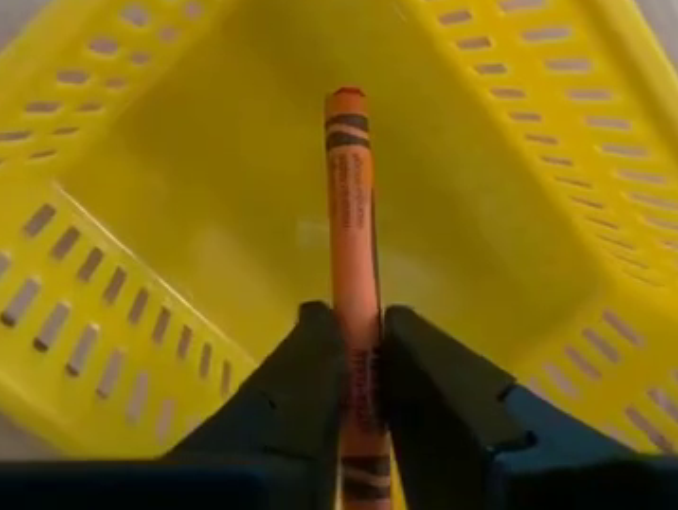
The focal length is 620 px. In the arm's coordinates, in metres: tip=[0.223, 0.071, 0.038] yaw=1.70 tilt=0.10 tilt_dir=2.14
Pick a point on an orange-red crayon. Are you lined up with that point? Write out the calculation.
Orange-red crayon: at (347, 129)
Where the gripper would land: (334, 239)
Error right in the image: about -0.004 m
Error up in the image: about 0.035 m
Image right, in the arm's axes = (cos(yaw), sin(yaw)) = (cos(1.70), sin(1.70)) = (-0.129, 0.992)
Image up, in the arm's axes = (-sin(yaw), cos(yaw)) = (-0.992, -0.129)
Move = error right * image right + error up * image up = -0.004 * (-0.129, 0.992) + 0.035 * (-0.992, -0.129) = (-0.034, -0.008) m
Goal = tip + move = (0.223, 0.071) + (-0.034, -0.008) = (0.189, 0.063) m
Length of the move = sqrt((-0.034)^2 + (-0.008)^2) = 0.035 m
Lined up (within 0.02 m)? 0.035 >= 0.02, so no
